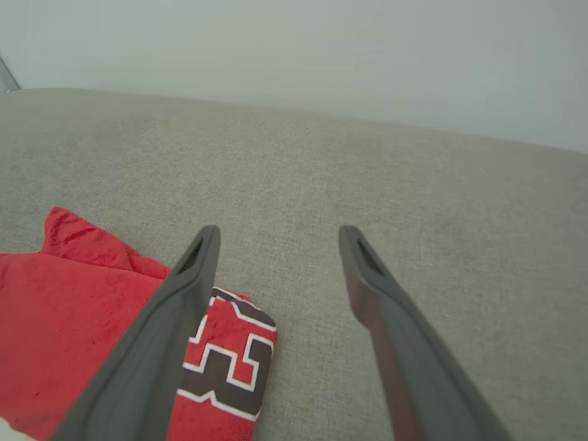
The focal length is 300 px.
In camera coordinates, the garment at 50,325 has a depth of 18.3 centimetres.
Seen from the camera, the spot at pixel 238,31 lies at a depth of 54.6 centimetres.
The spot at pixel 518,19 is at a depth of 44.1 centimetres.
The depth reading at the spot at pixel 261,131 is 39.6 centimetres.
